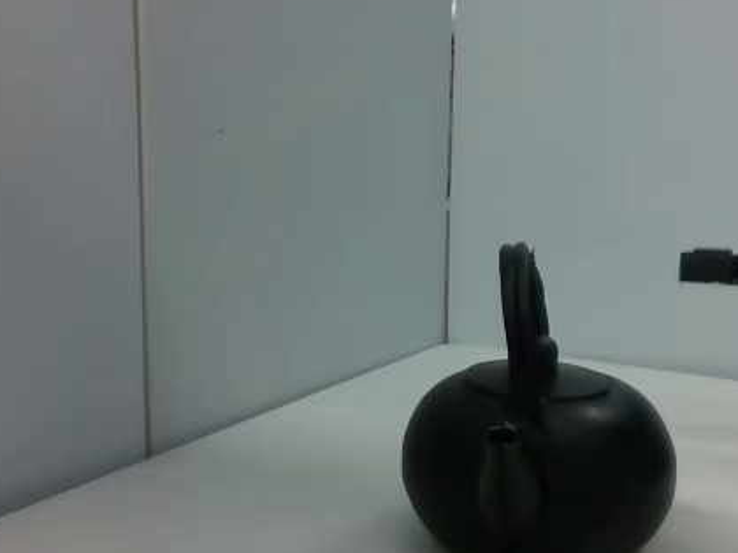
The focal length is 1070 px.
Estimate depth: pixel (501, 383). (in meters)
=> 0.523 metres.
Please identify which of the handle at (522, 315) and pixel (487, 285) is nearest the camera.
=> The handle at (522, 315).
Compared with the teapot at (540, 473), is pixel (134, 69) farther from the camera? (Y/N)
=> Y.
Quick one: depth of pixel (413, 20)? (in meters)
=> 0.921 metres.
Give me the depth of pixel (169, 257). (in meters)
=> 0.692 metres.
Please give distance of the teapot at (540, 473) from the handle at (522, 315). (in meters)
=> 0.072 metres.
